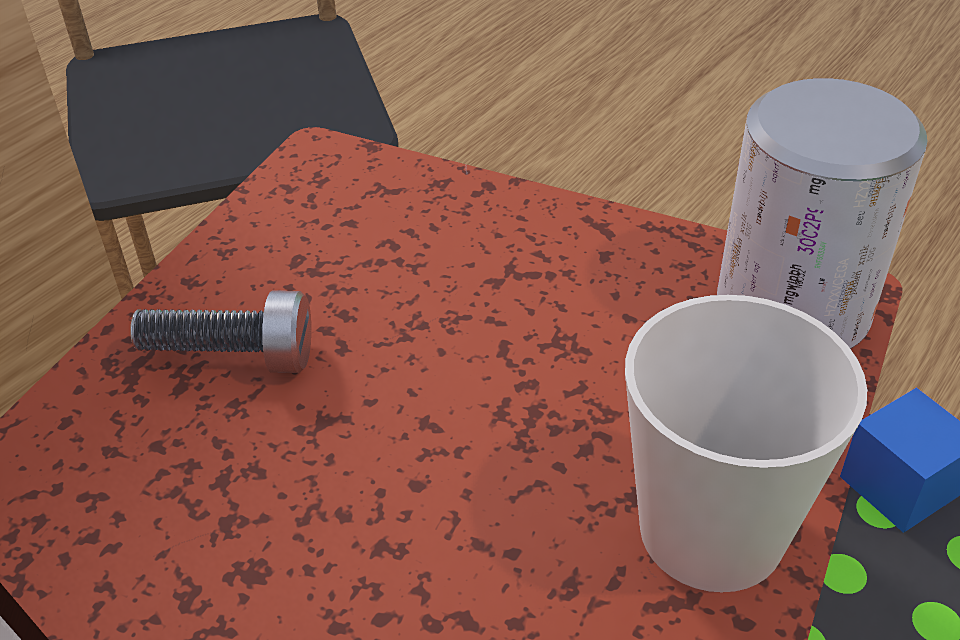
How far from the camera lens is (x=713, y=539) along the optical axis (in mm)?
389

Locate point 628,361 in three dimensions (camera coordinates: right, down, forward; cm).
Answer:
(5.2, 1.5, 38.4)

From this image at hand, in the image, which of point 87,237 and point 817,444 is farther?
point 87,237

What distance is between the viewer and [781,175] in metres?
0.447

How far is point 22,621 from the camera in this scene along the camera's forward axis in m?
0.343

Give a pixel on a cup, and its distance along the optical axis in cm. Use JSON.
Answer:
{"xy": [737, 408], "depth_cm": 43.4}

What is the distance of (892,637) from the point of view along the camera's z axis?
405 millimetres

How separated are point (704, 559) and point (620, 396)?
0.109 metres

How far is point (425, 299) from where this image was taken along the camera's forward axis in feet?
1.792

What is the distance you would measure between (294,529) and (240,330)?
101 mm

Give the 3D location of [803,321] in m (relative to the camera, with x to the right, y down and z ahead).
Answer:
(0.118, 0.001, 0.398)

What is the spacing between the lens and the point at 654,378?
412mm

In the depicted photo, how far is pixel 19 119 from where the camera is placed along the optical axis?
0.794 metres

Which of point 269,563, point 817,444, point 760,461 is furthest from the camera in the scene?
point 269,563

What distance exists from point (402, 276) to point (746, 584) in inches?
9.28

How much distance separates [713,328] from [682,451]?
7.2 cm

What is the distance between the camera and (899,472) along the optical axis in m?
0.426

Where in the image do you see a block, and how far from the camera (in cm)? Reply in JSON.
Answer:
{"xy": [906, 459], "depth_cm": 42.2}
